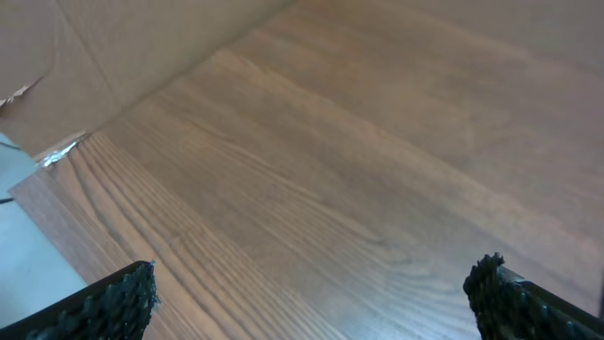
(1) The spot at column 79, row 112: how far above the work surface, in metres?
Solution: 0.043
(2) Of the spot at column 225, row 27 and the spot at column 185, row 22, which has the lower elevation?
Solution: spot at column 225, row 27
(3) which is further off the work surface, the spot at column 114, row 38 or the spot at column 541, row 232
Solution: spot at column 114, row 38
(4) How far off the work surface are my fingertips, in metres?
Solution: 0.276
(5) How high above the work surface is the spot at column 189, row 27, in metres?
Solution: 0.066
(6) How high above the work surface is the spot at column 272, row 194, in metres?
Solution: 0.000
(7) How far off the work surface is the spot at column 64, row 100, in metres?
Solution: 0.070
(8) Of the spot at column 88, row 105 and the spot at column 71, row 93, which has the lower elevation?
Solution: spot at column 88, row 105
